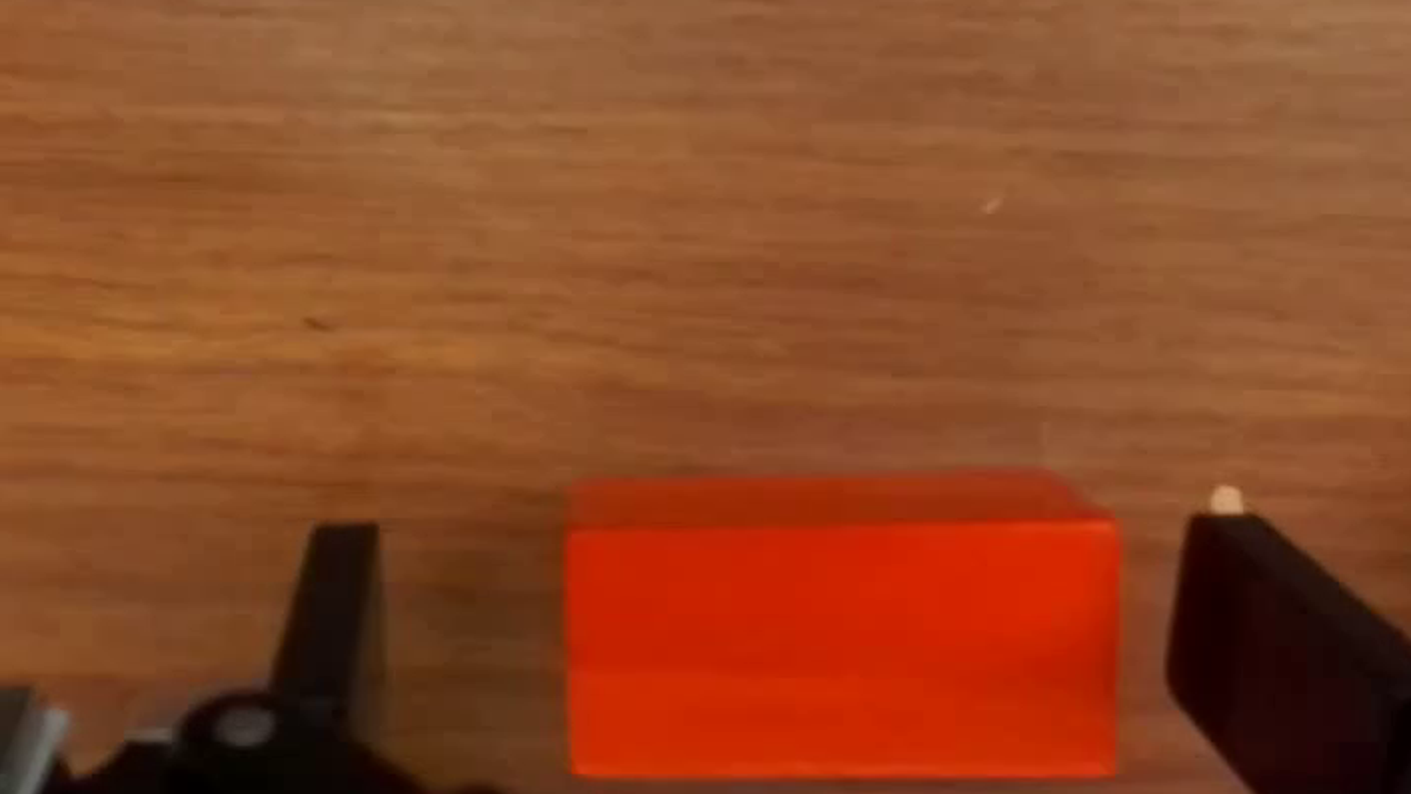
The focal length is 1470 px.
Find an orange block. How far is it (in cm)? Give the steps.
Pixel: (840, 653)
Endpoints: (564, 625), (1120, 625)
Size in pixels = 1120 - 564 = 556 px
Physical size ≈ 5.8 cm
Distance from the camera = focal length * physical size / size in pixels = 1470 * 5.8 / 556 = 15.3 cm
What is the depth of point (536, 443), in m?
0.186
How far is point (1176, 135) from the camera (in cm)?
17.7
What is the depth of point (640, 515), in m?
0.167
